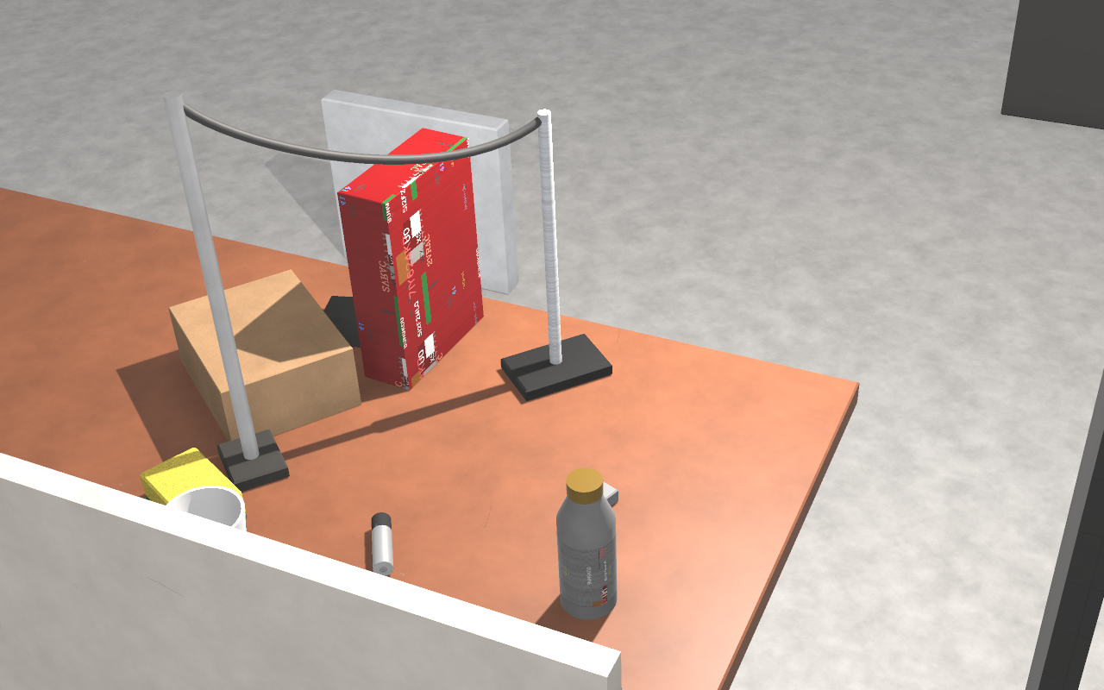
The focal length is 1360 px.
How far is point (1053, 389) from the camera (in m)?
2.724
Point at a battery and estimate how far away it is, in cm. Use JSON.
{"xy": [382, 544], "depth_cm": 121.3}
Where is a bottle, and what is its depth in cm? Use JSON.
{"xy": [586, 547], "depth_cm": 110.5}
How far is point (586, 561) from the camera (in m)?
1.115
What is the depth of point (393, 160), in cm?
122.0
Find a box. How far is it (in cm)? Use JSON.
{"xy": [412, 259], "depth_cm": 136.5}
